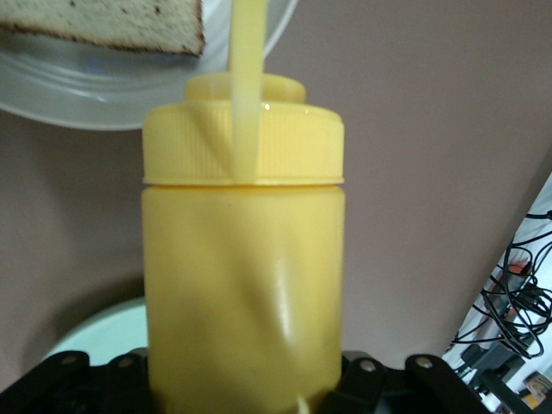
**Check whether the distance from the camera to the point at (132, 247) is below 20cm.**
No

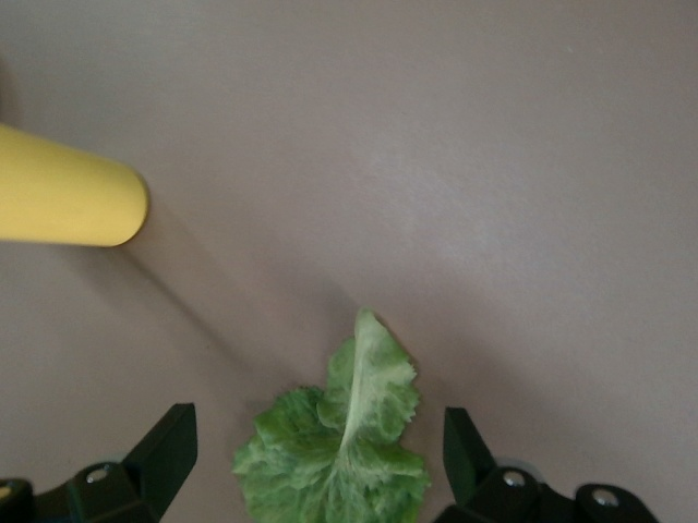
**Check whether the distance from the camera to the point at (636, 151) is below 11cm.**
No

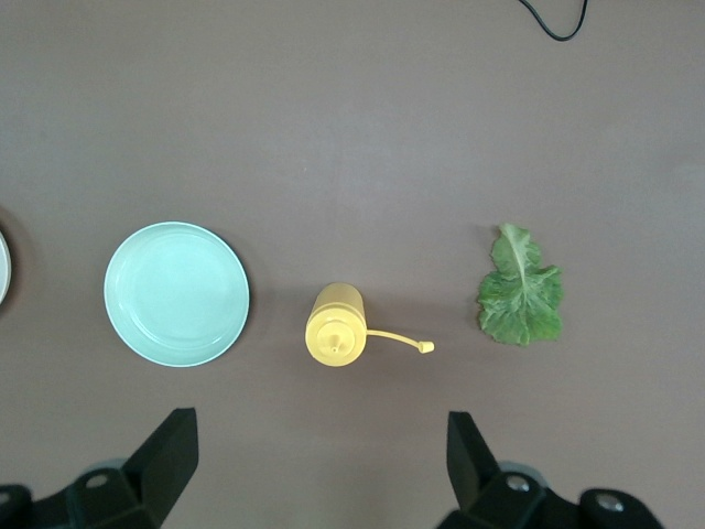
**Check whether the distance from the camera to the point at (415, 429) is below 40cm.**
No

